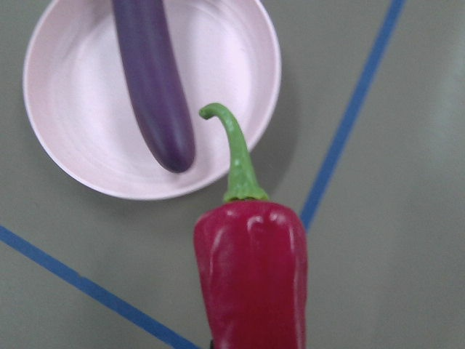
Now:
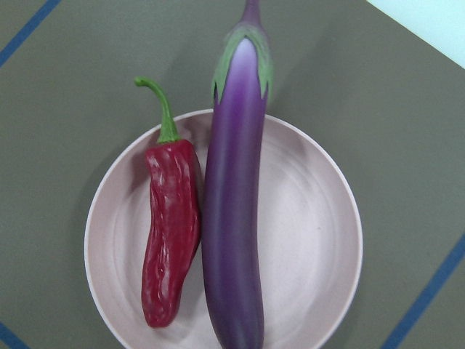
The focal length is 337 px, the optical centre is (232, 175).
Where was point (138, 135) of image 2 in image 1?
out of view
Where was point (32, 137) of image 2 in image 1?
out of view
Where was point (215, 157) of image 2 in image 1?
out of view
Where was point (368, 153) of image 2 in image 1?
out of view
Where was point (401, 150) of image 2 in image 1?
out of view
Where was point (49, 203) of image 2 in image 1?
out of view
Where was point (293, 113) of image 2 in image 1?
out of view
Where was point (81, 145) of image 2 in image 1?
out of view
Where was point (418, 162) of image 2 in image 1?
out of view
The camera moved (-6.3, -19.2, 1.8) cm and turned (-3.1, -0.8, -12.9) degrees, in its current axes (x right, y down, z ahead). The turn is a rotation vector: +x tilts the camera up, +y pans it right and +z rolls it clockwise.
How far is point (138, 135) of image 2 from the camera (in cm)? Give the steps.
In image 1: out of view, so can't triangulate
Estimated depth: about 27.9 cm
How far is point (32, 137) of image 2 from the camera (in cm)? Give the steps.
In image 1: out of view, so can't triangulate
Estimated depth: about 28.3 cm
